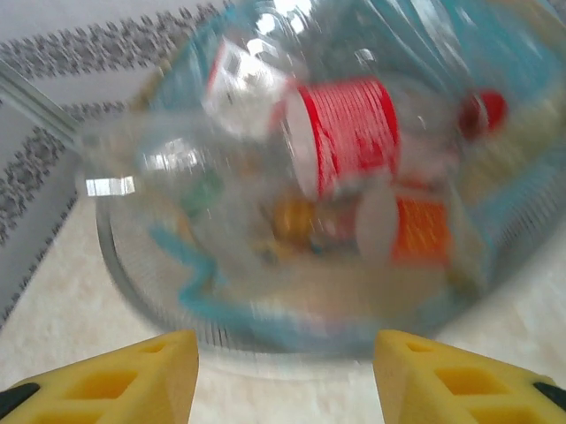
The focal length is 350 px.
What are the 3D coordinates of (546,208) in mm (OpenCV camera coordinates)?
(100, -3, 130)

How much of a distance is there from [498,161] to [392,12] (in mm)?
142

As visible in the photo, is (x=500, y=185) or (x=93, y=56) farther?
(x=93, y=56)

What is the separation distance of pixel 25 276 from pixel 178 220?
2.131 ft

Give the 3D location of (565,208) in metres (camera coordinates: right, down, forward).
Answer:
(0.103, -0.003, 0.125)

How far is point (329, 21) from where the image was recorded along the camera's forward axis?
0.23 metres

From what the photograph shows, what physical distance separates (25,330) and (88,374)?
651 millimetres

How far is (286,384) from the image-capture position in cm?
39.5

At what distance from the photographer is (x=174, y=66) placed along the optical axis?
0.26 meters

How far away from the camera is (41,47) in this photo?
0.52 meters

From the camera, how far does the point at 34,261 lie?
2.273 ft

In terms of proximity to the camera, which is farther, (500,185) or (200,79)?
(200,79)

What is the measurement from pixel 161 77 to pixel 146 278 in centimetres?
15.4

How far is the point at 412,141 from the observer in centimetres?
19.1

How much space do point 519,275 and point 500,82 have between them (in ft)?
0.40

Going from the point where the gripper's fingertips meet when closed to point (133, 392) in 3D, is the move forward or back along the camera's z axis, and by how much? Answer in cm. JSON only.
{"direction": "back", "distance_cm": 3.2}

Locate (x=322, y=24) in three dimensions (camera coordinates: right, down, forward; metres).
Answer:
(0.026, -0.128, 0.230)

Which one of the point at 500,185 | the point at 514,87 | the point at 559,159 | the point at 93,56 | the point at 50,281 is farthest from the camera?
the point at 50,281

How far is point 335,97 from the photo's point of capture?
0.588ft

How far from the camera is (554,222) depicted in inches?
4.97

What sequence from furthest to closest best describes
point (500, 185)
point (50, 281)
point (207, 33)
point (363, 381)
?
point (50, 281) > point (363, 381) > point (207, 33) > point (500, 185)

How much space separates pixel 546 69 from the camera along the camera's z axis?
0.15 meters

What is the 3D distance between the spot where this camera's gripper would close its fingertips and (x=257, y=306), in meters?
0.07

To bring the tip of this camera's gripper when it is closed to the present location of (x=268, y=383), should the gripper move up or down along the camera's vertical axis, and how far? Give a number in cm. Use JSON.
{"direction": "down", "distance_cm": 16.0}

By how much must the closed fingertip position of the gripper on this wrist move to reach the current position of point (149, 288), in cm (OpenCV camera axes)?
(-6.8, 0.2, 8.2)

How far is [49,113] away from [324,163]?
0.70 meters

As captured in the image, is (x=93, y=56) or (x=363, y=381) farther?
(x=93, y=56)
